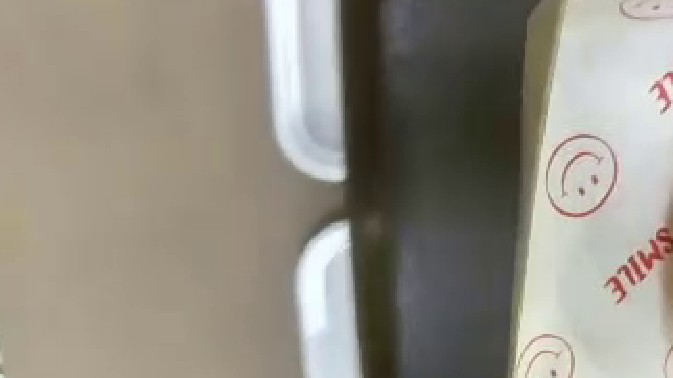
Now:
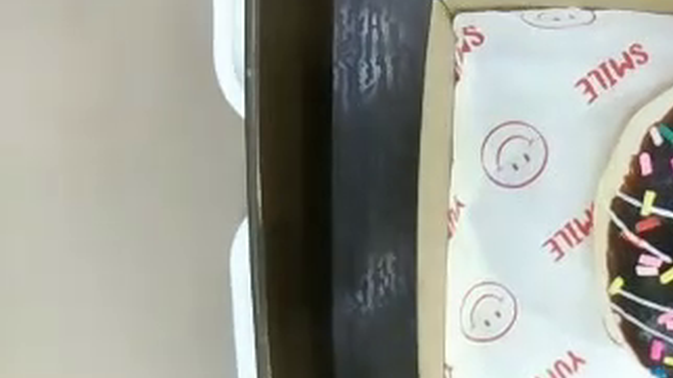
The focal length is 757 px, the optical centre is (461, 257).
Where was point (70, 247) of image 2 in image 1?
[158, 288]
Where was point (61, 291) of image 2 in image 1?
[151, 325]
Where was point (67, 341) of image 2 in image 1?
[158, 368]
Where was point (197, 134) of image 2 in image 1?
[261, 187]
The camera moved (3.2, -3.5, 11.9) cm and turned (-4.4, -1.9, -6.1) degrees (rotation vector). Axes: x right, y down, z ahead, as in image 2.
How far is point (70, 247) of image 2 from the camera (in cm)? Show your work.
Match in image 1: (158, 288)
Lens distortion: too large to triangulate
Depth ≈ 42.0 cm
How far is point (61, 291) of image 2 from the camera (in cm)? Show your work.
Match in image 1: (151, 325)
Lens distortion: too large to triangulate
Depth ≈ 42.8 cm
